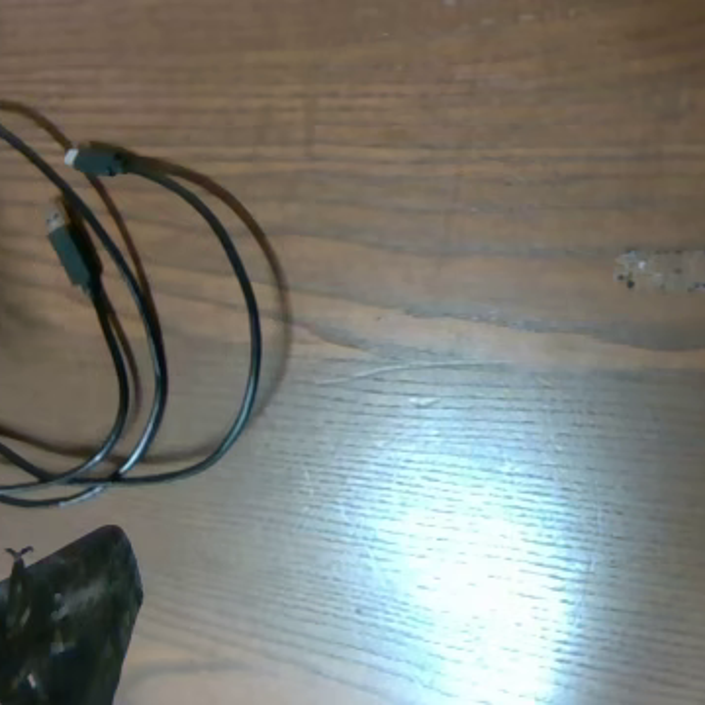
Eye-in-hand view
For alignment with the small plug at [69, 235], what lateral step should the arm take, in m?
Left: 0.177 m.
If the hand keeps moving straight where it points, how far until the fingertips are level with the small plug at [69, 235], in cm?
22.5 cm.
